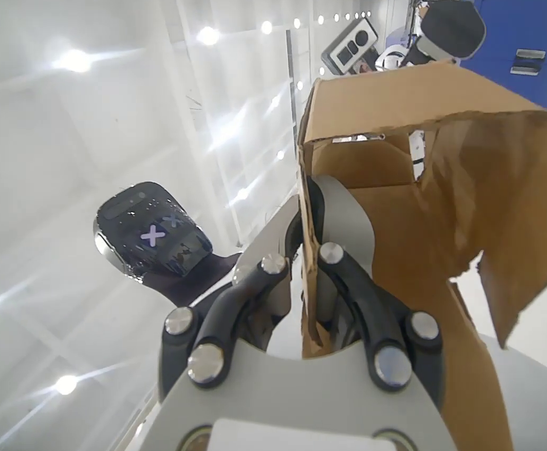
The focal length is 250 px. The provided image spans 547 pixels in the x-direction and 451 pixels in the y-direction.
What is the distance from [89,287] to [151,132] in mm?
2303

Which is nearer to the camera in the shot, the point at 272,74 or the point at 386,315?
the point at 386,315

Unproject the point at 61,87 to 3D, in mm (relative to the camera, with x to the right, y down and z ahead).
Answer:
(-2550, -1633, 2910)

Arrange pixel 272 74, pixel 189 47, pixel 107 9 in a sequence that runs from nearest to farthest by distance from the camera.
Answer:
1. pixel 107 9
2. pixel 189 47
3. pixel 272 74

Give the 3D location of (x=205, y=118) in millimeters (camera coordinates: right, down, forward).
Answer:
(-1099, -1806, 4190)

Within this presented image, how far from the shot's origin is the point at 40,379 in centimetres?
334.7

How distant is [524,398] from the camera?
37.4 cm

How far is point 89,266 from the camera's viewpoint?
3563 mm

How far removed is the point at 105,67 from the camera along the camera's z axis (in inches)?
124.30

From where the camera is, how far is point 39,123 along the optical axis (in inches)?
113.24

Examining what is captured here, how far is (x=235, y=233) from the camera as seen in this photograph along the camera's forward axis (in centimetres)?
507.9

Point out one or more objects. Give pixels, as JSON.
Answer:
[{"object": "carton", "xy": [425, 222]}]

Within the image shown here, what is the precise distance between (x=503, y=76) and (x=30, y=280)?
465.1 centimetres

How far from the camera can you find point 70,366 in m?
3.549

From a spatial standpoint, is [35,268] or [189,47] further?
[189,47]

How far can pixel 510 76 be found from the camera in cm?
88.2

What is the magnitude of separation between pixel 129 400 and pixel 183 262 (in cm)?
481.4

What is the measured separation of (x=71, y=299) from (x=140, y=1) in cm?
414.5
